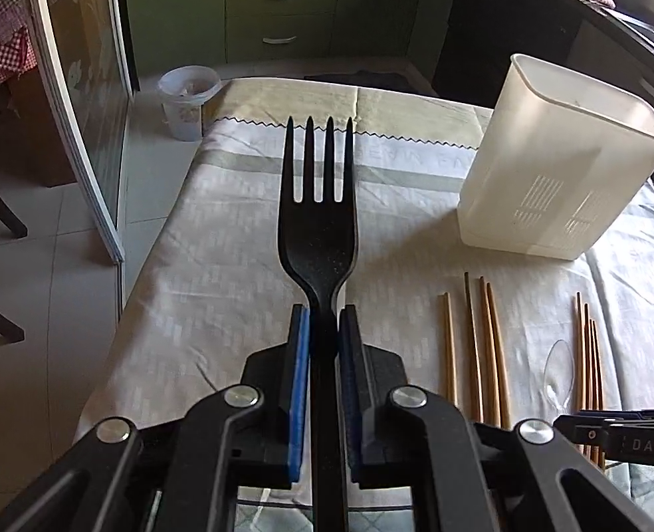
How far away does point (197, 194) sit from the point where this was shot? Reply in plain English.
It's roughly 13.2 inches from the lens.
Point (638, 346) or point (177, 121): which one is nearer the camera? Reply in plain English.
Point (638, 346) is nearer.
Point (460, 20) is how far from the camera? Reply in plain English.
About 51.5 inches from the camera.
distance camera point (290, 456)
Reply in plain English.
Roughly 2.9 inches from the viewpoint.
